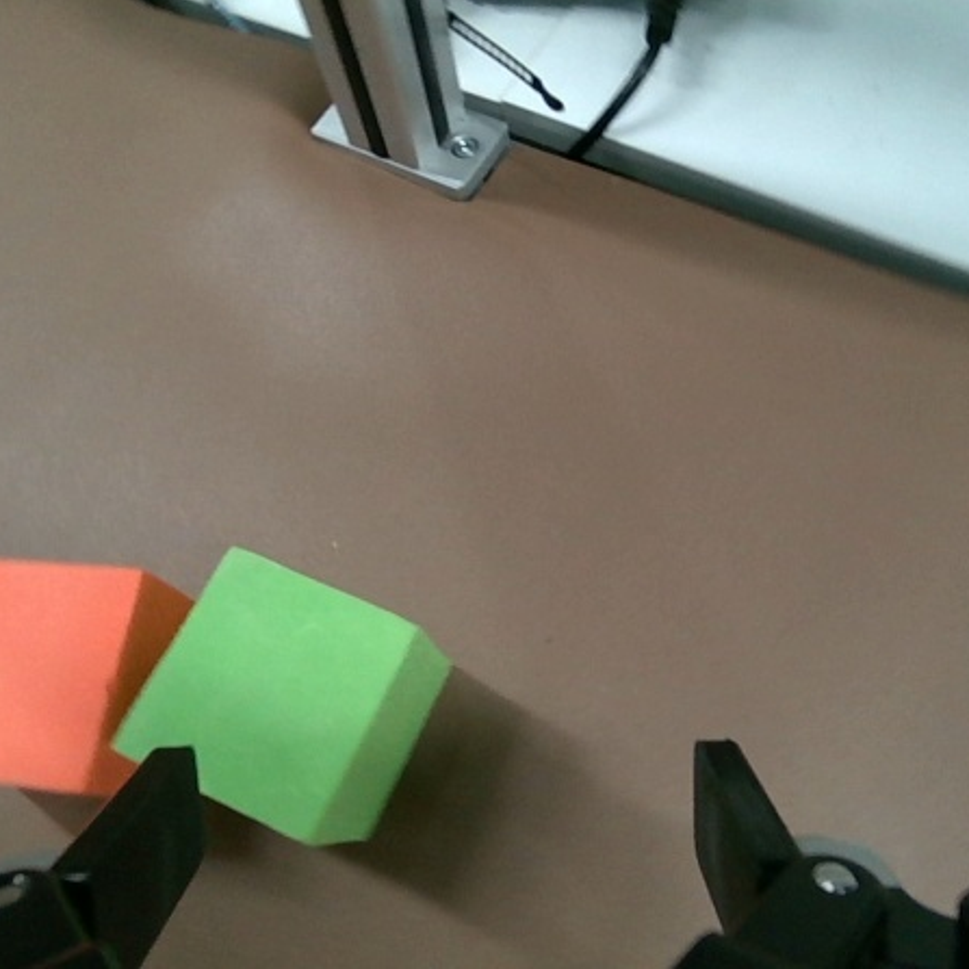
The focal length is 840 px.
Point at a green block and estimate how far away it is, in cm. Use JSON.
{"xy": [298, 688], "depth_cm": 21.5}
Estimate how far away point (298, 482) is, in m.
0.305
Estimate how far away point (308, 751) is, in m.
0.208
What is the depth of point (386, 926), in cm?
24.2
